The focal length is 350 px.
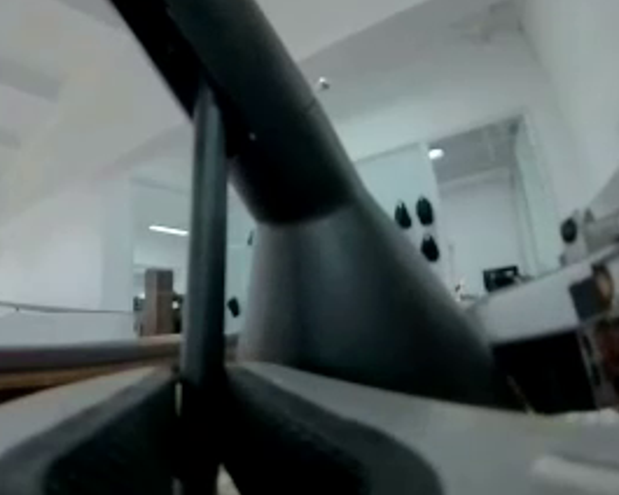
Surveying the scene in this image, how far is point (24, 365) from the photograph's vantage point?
34.5cm

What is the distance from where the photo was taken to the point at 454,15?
5.122 ft

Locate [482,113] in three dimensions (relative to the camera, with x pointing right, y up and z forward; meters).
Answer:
(1.791, 1.263, 3.448)

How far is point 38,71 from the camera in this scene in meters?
3.19

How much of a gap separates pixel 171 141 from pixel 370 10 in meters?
1.68

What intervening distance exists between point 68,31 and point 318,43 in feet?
10.16

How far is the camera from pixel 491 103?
3.40 meters

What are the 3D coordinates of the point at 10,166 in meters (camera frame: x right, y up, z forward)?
(-5.127, 1.307, 4.536)

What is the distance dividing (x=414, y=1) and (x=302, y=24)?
24.56 inches

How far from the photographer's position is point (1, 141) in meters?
3.96

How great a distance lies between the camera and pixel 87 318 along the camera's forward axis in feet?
6.14

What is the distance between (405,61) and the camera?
3.79m

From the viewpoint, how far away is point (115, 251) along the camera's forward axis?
3.27 meters

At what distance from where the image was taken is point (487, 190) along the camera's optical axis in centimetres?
702.6

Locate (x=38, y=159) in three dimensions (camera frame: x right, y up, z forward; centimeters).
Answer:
(-361.1, 113.4, 370.4)

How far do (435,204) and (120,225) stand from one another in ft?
10.74
